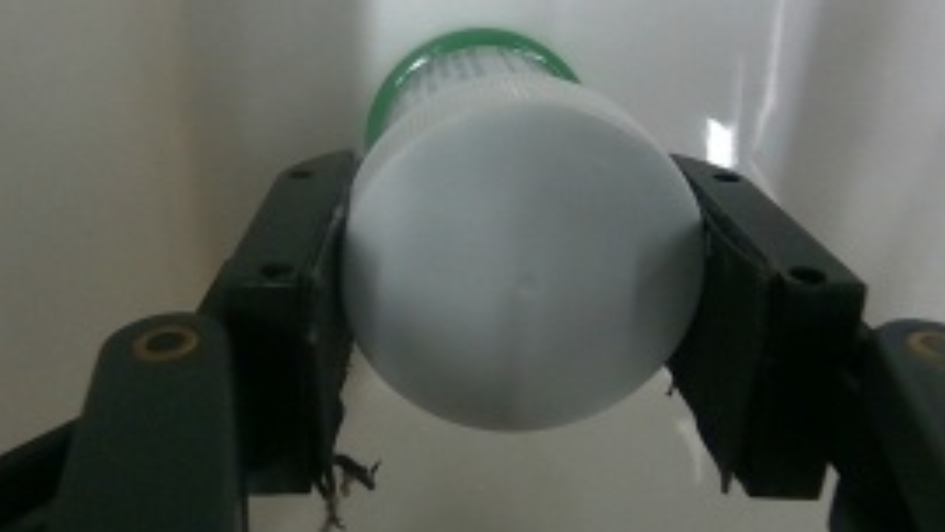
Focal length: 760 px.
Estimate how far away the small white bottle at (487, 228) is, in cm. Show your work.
Actual span ≈ 4.0 cm
Opposite edges: (351, 198), (703, 278)
Span in the image = √((703 − 351)² + (278 − 198)²) = 361 px
Distance = focal length × actual span / span in the image = 760 × 4.0 / 361 = 8.4 cm
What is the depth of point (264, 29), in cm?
13.2
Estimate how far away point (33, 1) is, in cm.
13.0
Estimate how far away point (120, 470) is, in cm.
5.5
